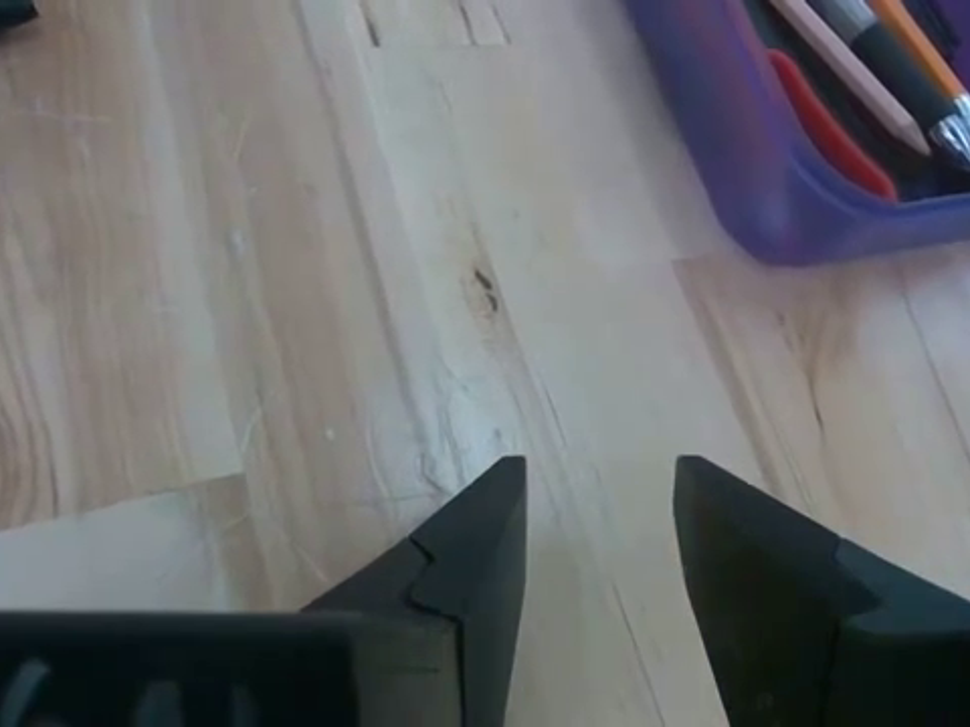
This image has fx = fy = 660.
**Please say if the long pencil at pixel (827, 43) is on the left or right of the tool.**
right

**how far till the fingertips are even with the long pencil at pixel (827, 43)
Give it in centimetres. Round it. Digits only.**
12

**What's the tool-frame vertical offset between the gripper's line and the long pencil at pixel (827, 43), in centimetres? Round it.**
up by 8

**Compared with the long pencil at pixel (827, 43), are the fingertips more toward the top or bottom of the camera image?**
bottom

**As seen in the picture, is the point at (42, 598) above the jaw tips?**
no

